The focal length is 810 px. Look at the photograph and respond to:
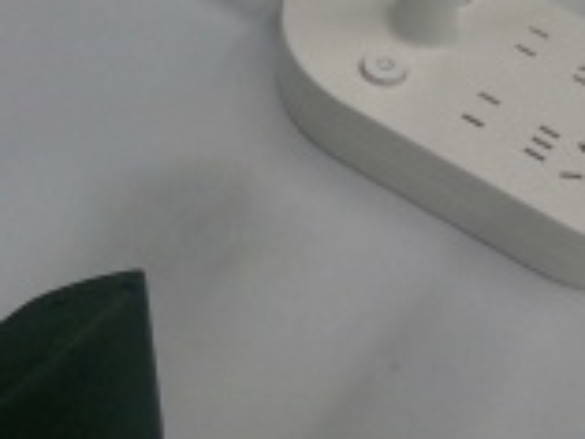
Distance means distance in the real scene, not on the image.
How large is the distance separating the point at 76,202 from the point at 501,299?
5.68 inches

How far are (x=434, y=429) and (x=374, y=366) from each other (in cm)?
2.7

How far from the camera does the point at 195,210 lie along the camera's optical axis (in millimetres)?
284

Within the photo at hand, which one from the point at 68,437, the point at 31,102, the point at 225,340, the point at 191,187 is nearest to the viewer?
the point at 68,437

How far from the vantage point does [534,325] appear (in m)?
0.262

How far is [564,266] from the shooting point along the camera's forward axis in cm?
26.2

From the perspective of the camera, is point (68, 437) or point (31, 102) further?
point (31, 102)

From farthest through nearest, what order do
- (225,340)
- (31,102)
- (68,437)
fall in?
(31,102), (225,340), (68,437)

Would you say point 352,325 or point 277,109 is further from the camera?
point 277,109

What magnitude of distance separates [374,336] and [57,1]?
186 mm

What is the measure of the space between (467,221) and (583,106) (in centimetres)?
6.0

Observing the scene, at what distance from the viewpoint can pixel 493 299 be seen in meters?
0.267

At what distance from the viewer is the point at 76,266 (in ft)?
0.888

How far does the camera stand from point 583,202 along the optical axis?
25.4 cm

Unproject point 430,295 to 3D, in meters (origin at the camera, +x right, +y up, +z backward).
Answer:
(0.047, -0.026, -0.267)

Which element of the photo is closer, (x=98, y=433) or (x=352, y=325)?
(x=98, y=433)

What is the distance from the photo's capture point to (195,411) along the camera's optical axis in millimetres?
244

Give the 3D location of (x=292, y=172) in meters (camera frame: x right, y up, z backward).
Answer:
(0.002, 0.016, -0.295)

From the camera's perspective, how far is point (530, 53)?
0.293m

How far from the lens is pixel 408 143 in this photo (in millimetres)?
269

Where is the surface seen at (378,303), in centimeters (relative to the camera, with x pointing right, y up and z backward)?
(2.9, -2.8, -26.6)

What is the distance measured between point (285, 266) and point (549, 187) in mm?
91

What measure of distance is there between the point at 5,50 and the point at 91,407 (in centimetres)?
26.9
